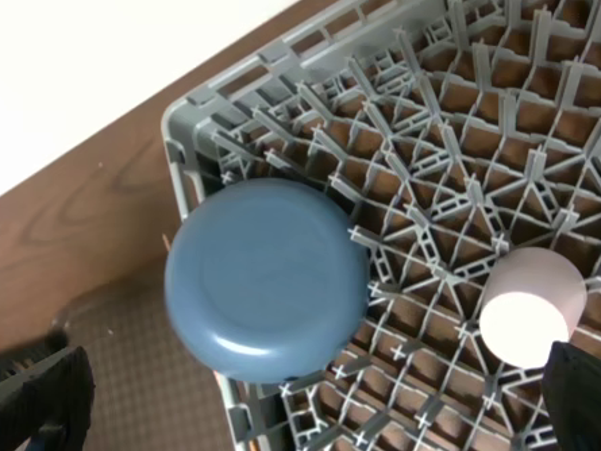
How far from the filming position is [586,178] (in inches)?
14.71

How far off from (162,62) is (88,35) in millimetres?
97

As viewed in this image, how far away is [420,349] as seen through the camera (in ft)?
1.33

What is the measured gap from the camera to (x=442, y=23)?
17.83 inches

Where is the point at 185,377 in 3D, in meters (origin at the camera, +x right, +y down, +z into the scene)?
(-0.136, 0.182, 0.531)

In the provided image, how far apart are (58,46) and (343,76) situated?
0.34 metres

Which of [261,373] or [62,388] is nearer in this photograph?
[62,388]

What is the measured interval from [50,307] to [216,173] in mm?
341

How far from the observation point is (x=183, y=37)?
566 millimetres

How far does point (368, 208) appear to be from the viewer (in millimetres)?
464

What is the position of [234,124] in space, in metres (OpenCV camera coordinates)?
(-0.080, -0.123, 0.541)

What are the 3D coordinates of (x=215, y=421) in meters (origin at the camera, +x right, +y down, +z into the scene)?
(-0.096, 0.223, 0.503)

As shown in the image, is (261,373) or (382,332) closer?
(261,373)

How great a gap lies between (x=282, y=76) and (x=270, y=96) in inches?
1.31

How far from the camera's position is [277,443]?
0.42 meters

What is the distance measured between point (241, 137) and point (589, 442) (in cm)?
50.2

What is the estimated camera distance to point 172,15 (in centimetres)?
53.2

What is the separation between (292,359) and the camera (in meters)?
0.37

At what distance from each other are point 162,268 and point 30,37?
1.005ft

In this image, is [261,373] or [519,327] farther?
[261,373]

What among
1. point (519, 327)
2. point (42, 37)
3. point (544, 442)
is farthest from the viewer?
point (42, 37)

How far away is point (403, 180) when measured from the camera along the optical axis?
438mm

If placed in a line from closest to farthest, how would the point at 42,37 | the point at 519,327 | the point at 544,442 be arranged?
1. the point at 519,327
2. the point at 544,442
3. the point at 42,37
